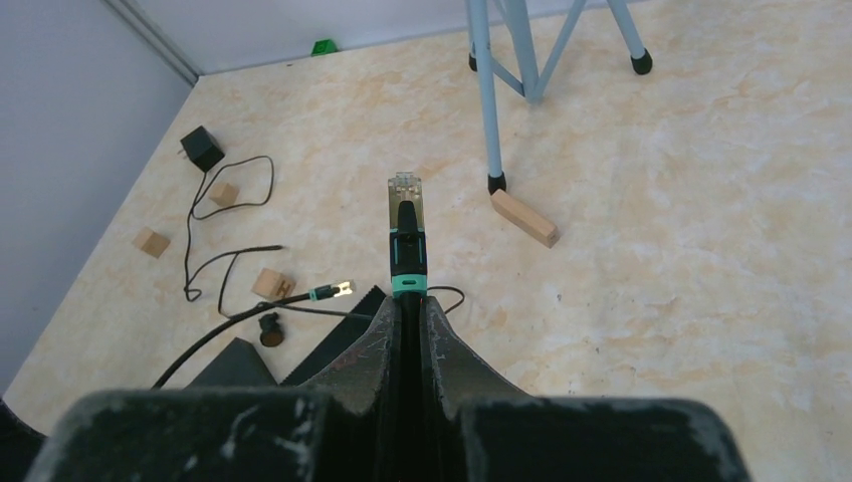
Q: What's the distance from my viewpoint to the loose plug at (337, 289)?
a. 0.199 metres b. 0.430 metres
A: b
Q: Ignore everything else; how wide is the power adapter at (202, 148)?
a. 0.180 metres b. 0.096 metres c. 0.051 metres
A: c
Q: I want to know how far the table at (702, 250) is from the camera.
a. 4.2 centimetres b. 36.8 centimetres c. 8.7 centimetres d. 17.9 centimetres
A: b
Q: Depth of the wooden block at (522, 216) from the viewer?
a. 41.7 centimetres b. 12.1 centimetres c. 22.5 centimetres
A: a
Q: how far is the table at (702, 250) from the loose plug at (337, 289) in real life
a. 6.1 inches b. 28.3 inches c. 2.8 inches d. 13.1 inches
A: d
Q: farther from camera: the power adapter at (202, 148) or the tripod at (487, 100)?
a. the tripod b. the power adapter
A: b
